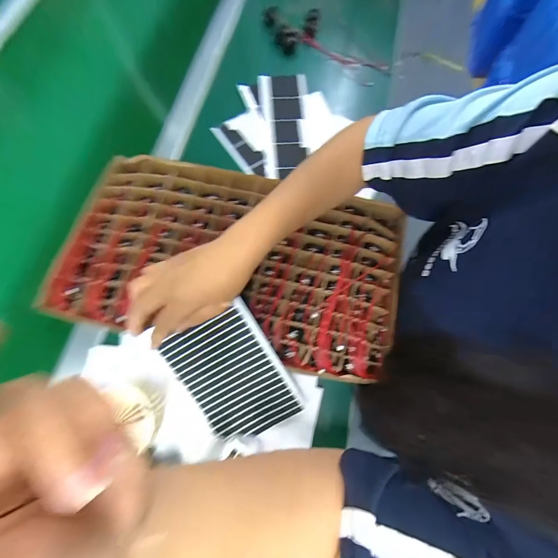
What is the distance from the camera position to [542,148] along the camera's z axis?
0.185 meters

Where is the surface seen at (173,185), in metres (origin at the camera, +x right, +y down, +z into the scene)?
(-0.154, -0.136, 0.402)

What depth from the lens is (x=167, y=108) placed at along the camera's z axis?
1.227 metres

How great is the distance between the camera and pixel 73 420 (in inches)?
3.54

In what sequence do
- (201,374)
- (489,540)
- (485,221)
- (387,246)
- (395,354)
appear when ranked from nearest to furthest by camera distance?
(489,540)
(485,221)
(395,354)
(201,374)
(387,246)

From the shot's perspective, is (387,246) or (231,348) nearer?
(231,348)

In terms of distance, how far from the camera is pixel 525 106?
19.2cm

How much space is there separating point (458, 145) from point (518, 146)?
4.4cm

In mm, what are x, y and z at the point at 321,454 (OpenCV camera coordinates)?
(41, 169, 251)

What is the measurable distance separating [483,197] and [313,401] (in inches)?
11.14

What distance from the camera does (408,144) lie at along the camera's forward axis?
261mm

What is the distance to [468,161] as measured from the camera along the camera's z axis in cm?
22.7

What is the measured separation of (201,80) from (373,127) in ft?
3.571

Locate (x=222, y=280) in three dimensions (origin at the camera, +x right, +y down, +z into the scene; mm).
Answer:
(-52, 2, 251)

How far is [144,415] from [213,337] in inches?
4.43

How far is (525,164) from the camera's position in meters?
0.195

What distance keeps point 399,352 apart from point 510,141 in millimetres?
208

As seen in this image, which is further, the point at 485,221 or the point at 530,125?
the point at 485,221

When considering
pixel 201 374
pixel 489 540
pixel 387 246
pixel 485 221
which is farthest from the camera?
pixel 387 246

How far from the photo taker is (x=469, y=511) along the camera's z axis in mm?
168

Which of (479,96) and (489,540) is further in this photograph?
(479,96)

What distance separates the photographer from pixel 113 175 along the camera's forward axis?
1.327ft

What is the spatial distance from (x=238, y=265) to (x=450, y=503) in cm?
24.3
